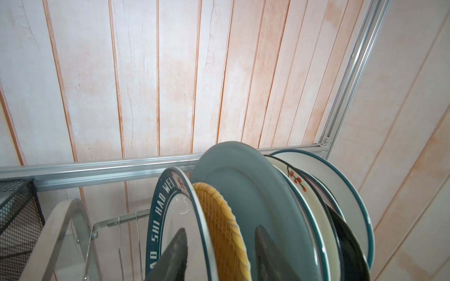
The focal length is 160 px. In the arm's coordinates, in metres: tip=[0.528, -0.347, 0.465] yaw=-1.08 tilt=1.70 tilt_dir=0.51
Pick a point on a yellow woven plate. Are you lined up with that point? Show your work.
Yellow woven plate: at (230, 251)
Spot straight below the gripper: (218, 248)
Error right in the picture ≈ 0.013 m
Error up in the picture ≈ 0.026 m
Picture right, in the arm's axes = (cos(yaw), sin(yaw)) = (cos(-1.08), sin(-1.08)) = (0.471, -0.882)
Picture up, in the arm's axes = (-sin(yaw), cos(yaw)) = (0.882, 0.471)
Move = error right * picture right + error up * picture up = 0.013 * (0.471, -0.882) + 0.026 * (0.882, 0.471) = (0.029, 0.001) m
Goal = tip + move = (0.528, -0.347) + (0.029, 0.001) = (0.557, -0.346) m
Distance to move = sqrt(0.029^2 + 0.001^2) = 0.029 m
Lined up (within 0.02 m)? 0.029 >= 0.02, so no
